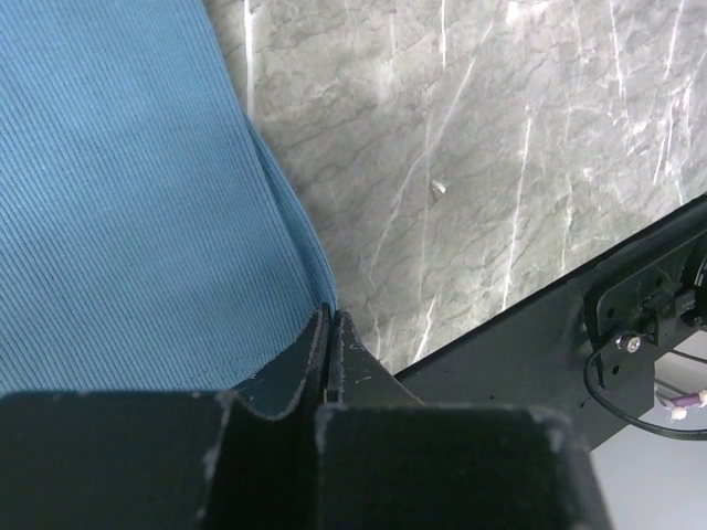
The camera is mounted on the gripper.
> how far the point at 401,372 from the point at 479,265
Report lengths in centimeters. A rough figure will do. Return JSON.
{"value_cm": 6}
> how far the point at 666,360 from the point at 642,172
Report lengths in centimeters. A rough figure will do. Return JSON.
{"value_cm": 14}
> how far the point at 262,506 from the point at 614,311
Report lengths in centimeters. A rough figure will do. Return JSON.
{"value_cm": 24}
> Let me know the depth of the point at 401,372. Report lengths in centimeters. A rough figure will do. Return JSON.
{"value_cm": 20}
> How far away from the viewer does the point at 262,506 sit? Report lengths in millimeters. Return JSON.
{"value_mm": 52}
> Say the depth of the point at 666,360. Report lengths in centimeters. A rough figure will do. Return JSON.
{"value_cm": 29}
